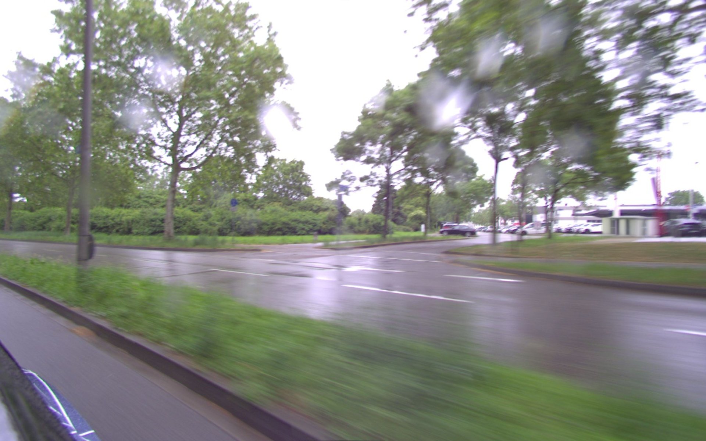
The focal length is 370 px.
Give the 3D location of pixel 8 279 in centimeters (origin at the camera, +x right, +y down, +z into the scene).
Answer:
(-863, 149, 934)

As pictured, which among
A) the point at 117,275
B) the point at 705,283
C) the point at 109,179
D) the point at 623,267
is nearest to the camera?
the point at 705,283

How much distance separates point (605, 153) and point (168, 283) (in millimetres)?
23890

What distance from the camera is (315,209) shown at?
163 ft

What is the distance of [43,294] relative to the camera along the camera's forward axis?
7.25m

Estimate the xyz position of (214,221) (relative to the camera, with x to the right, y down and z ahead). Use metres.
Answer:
(-14.92, 0.19, 41.32)

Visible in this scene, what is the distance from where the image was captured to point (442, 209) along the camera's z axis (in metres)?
52.7

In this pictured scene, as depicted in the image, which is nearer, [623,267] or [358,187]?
[623,267]

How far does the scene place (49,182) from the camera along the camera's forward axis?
36029mm

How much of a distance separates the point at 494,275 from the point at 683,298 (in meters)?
3.84

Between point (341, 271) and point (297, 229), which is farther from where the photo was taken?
point (297, 229)

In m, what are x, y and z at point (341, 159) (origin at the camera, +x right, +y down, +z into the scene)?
(-0.51, -4.44, 28.15)

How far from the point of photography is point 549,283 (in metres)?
8.59

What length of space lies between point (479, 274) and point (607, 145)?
8576 millimetres

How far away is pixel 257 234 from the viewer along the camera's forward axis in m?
40.4

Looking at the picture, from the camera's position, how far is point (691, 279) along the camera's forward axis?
7.26 metres

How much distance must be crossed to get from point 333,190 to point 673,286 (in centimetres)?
2406

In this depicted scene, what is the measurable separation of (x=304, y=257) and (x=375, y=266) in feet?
15.7

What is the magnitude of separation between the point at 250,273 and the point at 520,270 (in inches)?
300

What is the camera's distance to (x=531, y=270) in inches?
382

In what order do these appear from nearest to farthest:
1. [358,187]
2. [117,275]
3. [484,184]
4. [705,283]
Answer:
[705,283]
[117,275]
[358,187]
[484,184]

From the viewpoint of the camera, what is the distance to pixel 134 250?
72.6 ft
